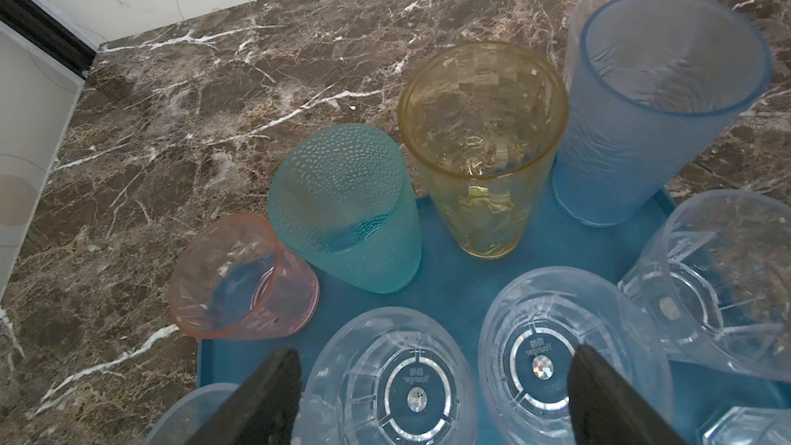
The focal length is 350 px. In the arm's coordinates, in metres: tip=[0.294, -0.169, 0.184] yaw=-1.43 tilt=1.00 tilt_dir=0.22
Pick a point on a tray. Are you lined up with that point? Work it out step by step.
Tray: at (454, 288)
Spot straight below the gripper: (459, 383)
Offset right in the image: about -0.002 m
Offset up in the image: about 0.060 m
Image right, in the arm's axes = (cos(yaw), sin(yaw)) = (cos(-1.43), sin(-1.43)) = (0.140, -0.990)
Image up, in the arm's axes = (-sin(yaw), cos(yaw)) = (0.990, 0.140)
Move = offset right * image right + offset up * image up = -0.002 * (0.140, -0.990) + 0.060 * (0.990, 0.140) = (0.059, 0.010) m
Target = tip + move = (0.294, -0.169) + (0.059, 0.010) = (0.353, -0.159) m
Distance to move = sqrt(0.059^2 + 0.010^2) = 0.060 m
Lined up (within 0.02 m)? 0.060 >= 0.02, so no
